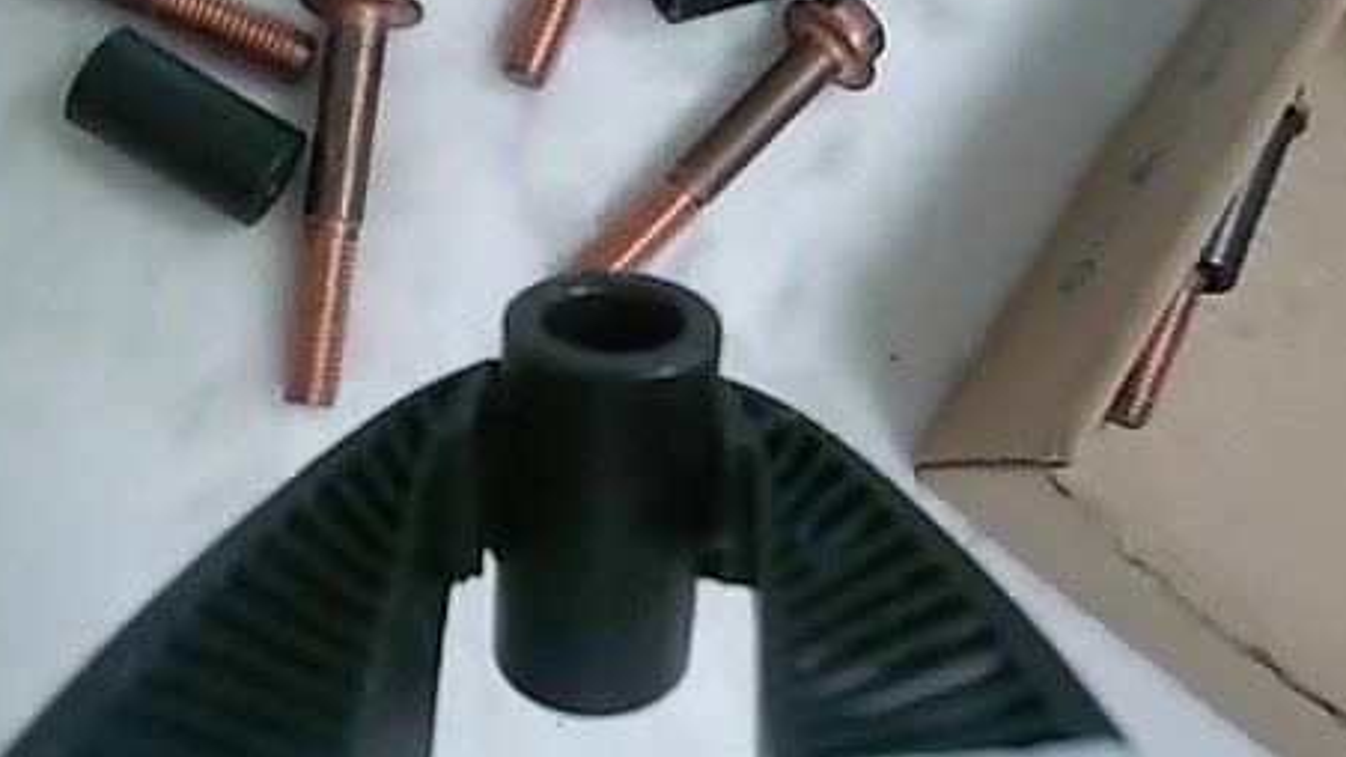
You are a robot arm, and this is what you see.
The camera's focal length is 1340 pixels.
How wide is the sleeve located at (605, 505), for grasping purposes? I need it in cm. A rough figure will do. Somewhere near 2 centimeters.
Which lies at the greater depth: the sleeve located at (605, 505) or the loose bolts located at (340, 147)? My answer is the loose bolts.
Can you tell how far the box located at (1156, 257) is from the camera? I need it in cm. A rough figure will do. The camera is 21 centimeters from the box located at (1156, 257).
